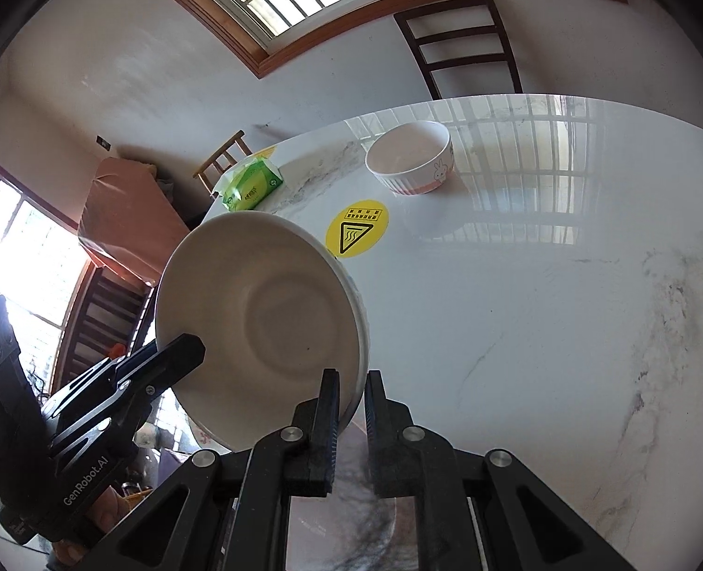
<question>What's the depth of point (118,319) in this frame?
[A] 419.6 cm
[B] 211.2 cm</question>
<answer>B</answer>
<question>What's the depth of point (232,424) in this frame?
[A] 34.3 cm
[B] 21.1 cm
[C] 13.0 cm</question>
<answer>C</answer>
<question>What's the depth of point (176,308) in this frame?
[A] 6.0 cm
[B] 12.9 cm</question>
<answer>B</answer>
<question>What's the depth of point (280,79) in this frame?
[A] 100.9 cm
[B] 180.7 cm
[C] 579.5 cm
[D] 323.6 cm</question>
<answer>A</answer>
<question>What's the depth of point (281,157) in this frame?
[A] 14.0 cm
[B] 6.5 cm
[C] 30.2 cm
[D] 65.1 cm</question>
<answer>D</answer>
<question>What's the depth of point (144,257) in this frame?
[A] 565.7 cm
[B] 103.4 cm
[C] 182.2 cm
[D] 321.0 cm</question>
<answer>C</answer>
